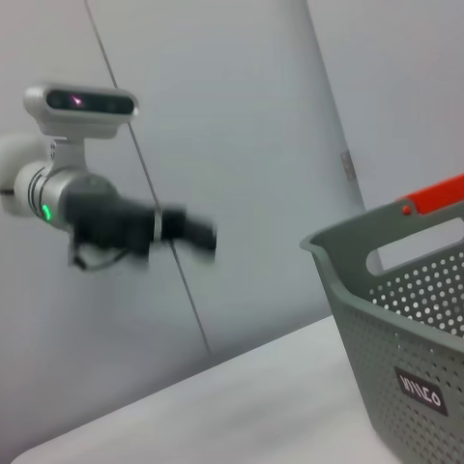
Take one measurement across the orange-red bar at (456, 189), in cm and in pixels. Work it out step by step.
True size ≈ 2.4 cm
Edges: (452, 178), (460, 200)
Size in pixels = √((460 - 452)² + (200 - 178)²) = 23 px
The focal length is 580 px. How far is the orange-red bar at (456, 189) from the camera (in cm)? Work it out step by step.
Depth = focal length × true size / size in pixels = 580 × 2.4 / 23 = 60.5 cm
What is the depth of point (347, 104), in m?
0.850
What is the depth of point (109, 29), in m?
0.793
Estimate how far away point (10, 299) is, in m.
0.803
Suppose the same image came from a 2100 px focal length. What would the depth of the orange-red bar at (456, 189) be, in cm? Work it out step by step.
Depth = focal length × true size / size in pixels = 2100 × 2.4 / 23 = 219.1 cm
